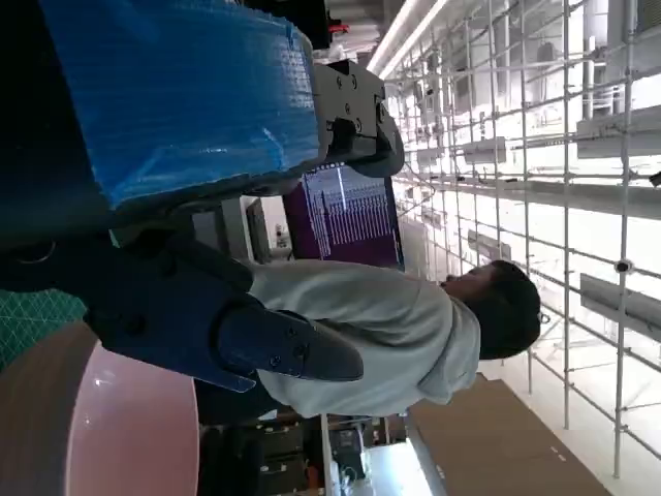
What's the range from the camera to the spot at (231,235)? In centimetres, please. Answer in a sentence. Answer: In camera coordinates, the spot at (231,235) has a depth of 111.3cm.
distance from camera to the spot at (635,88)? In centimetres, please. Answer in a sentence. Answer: Looking through the camera, the spot at (635,88) is about 250.9cm away.
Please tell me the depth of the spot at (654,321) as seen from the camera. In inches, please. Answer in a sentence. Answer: The spot at (654,321) sits 103.7in from the camera.
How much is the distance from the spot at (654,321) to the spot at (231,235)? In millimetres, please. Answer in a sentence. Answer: The distance from the spot at (654,321) to the spot at (231,235) is 2888mm.
